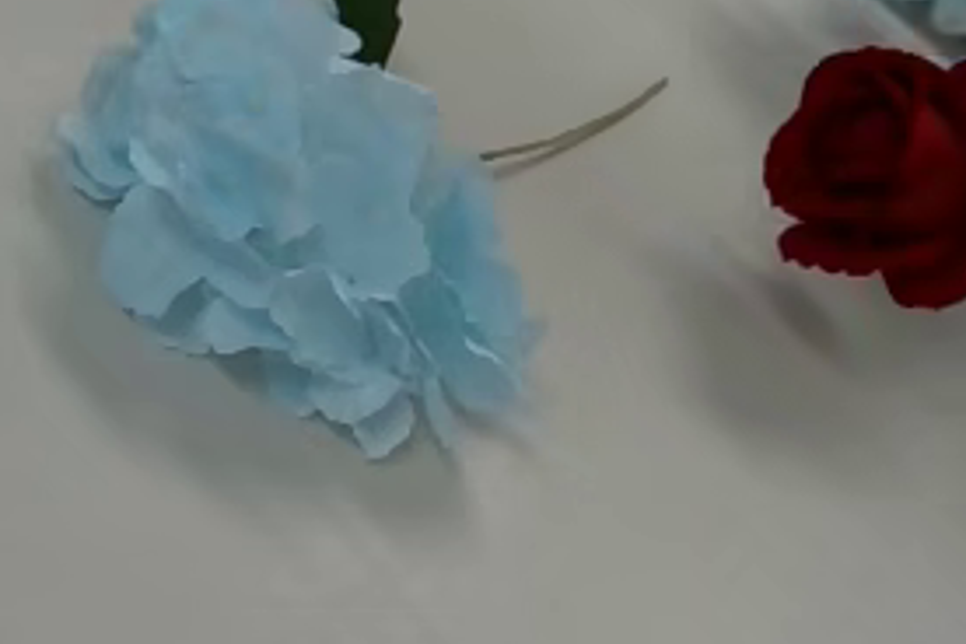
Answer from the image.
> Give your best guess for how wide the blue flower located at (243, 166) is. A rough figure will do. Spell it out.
Four inches
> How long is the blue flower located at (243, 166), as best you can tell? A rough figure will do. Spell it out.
Six inches
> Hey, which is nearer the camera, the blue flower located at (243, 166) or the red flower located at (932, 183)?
The blue flower
